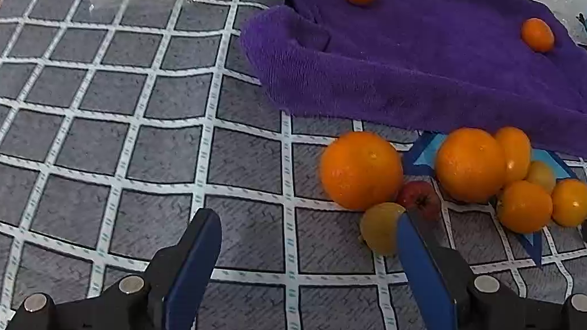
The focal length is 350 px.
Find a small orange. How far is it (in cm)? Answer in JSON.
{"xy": [359, 166], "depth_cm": 15.5}
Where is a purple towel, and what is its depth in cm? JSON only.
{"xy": [435, 56], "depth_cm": 26.2}
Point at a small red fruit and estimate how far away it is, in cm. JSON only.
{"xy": [416, 194], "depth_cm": 16.0}
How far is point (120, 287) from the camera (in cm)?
7.0
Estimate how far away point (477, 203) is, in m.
0.18
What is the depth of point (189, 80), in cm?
19.7
